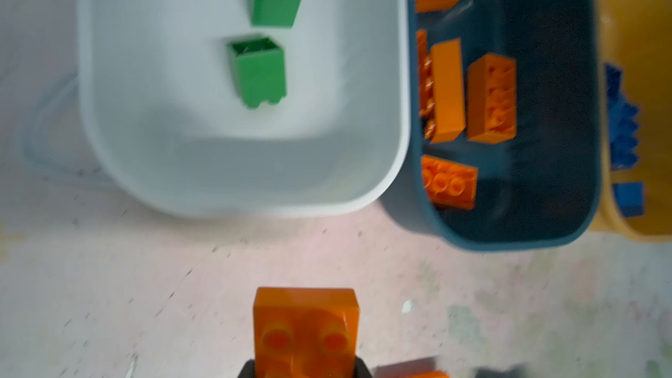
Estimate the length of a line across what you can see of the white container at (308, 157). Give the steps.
Real size ~ 16.4 cm
Opposite edges: (80, 88), (409, 88)
Apparent size = 409 - 80 = 329 px
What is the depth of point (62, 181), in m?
0.17
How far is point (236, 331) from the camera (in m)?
0.19
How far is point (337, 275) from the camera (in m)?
0.21
